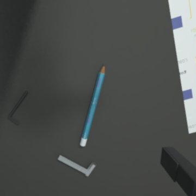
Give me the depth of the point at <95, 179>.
332 mm.
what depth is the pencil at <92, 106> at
Estimated at 285 mm.
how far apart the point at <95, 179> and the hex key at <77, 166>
Close to 50 mm.
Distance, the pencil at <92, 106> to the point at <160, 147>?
Just about 149 mm.
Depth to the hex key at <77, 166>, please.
The camera is 313 mm from the hex key at <77, 166>.
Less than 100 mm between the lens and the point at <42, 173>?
no
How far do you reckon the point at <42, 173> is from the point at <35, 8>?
That's roughly 287 mm.
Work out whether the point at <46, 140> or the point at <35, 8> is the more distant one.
I'd go with the point at <46, 140>.
